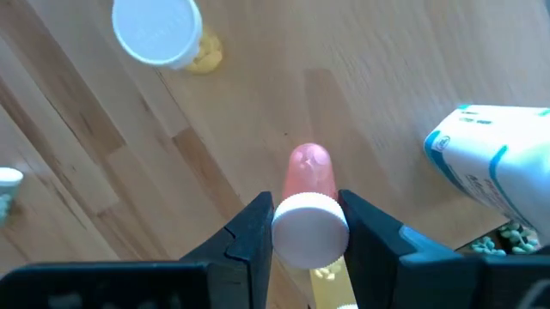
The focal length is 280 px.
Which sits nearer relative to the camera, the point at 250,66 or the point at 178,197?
the point at 250,66

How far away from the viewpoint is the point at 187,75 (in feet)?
0.941

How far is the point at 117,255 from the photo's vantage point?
325 millimetres

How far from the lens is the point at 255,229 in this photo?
7.2 cm

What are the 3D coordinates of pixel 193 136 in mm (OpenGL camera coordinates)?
(-94, 20, -301)

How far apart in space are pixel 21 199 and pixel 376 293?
39.0cm

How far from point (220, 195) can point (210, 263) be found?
28.8cm

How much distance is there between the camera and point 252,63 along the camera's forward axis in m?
0.288

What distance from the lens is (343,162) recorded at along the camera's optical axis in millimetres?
318

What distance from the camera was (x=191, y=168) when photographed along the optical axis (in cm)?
30.8

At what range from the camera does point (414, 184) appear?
1.085 feet

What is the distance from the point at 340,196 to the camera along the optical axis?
3.88 inches

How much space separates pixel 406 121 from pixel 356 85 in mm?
73

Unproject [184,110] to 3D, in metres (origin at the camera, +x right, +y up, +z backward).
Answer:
(-0.102, 0.047, -0.294)

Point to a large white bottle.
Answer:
(490,172)

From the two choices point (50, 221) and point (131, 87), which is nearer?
point (131, 87)

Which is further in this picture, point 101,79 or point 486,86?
point 486,86

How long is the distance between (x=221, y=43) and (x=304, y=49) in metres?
0.086
